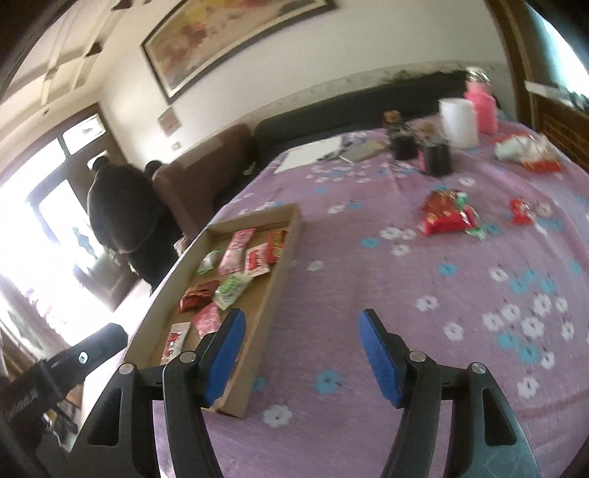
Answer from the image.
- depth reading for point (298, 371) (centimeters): 18.2
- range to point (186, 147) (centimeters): 213.3
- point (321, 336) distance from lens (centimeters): 20.1
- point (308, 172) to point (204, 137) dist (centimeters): 205.0
